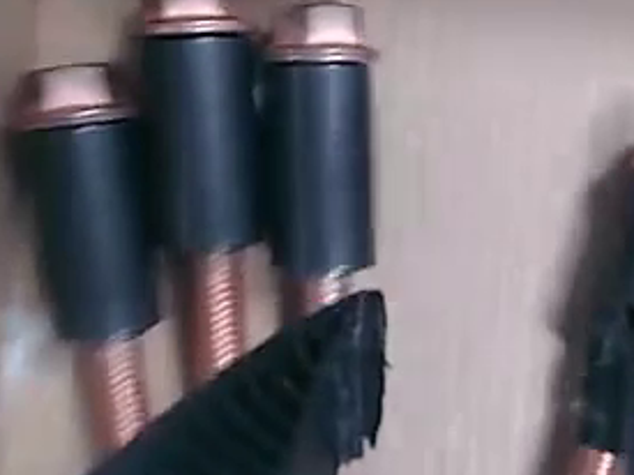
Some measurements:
[request] what's the real distance the point at x=337, y=453 to the point at x=137, y=151
Use cm. Digits only.
[reply] 7.1
[request] The point at x=344, y=91 is how far from the camera? Use cm. Digits only.
[reply] 16.9
[request] Would the point at x=399, y=427 be more than 9cm from the camera in this shot? Answer yes or no.
[reply] Yes.
[request] Is the point at x=229, y=86 nearer to the camera than the point at x=337, y=453, or the other way round?
[reply] point at x=337, y=453
[request] What's the depth of the point at x=284, y=88 in this frame? Use cm. Digits only.
[reply] 16.9
[request] Depth reading at the point at x=337, y=264? Use cm. Digits only.
[reply] 17.2
